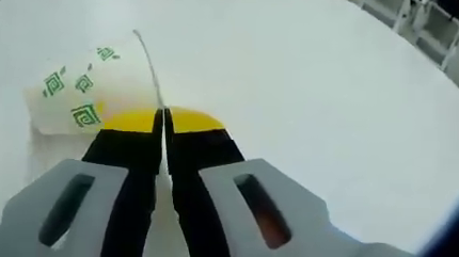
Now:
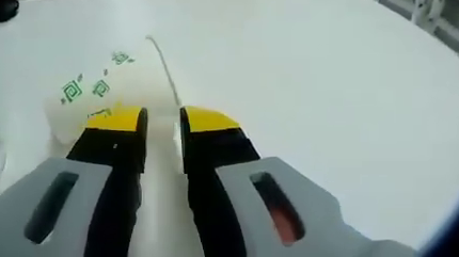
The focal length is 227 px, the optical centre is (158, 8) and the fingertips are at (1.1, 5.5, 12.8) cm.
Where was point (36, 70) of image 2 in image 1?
[17, 58]
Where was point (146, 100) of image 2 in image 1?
[130, 98]
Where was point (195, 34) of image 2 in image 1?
[177, 30]
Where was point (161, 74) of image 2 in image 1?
[145, 73]
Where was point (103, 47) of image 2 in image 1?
[85, 38]
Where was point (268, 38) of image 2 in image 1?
[249, 39]
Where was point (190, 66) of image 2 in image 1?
[172, 63]
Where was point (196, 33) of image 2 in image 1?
[178, 29]
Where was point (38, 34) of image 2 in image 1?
[21, 20]
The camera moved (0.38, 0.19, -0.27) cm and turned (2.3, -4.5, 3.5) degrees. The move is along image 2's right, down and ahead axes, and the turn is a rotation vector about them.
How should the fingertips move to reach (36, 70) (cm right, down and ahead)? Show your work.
Same point in image 1: (17, 58)
Lens distortion: too large to triangulate
Depth by eye ≈ 21.7 cm
Right of the camera ≈ -13.4 cm
Down from the camera ≈ 6.9 cm
From the fingertips = (right, down, depth) - fingertips = (-13.4, 6.9, 21.7) - (1.1, 5.5, 12.8) = (-14.5, 1.4, 8.9) cm
Between the fingers? no
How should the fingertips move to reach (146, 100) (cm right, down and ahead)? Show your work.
Same point in image 1: (130, 98)
Lens distortion: small
Corrected for the turn = (130, 98) rotated by (-2.3, 4.5, -3.5) degrees = (154, 109)
Disparity in y = 109 - 100 = 9 px, too small to triangulate
Depth by eye ≈ 13.6 cm
Right of the camera ≈ -0.7 cm
Down from the camera ≈ 5.9 cm
From the fingertips = (right, down, depth) - fingertips = (-0.7, 5.9, 13.6) - (1.1, 5.5, 12.8) = (-1.8, 0.4, 0.8) cm
Between the fingers? maybe
